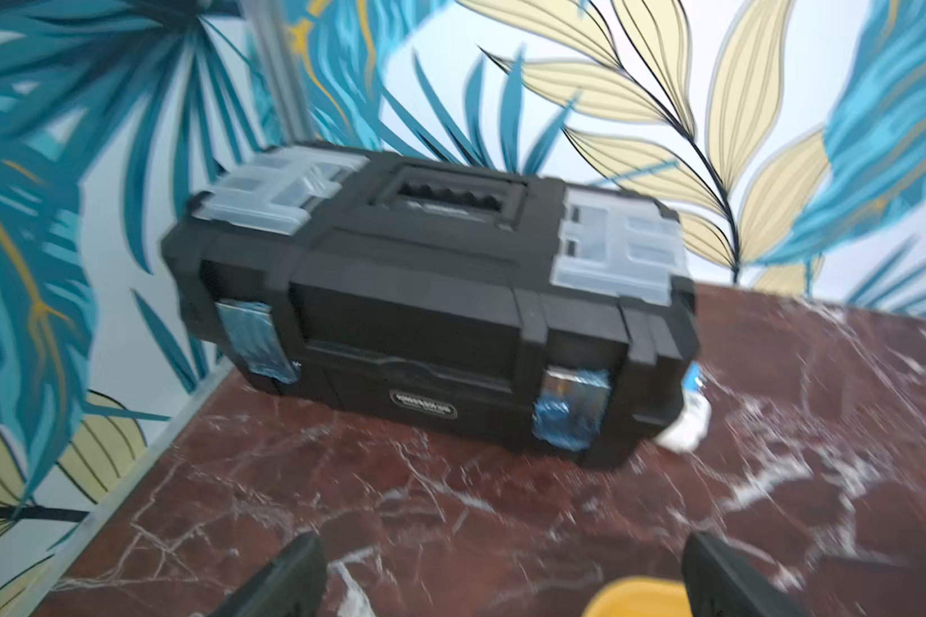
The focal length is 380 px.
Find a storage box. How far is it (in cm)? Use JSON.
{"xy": [460, 300], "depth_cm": 25.2}
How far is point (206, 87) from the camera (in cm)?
40.6
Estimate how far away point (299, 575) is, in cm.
8.4
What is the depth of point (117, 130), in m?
0.33
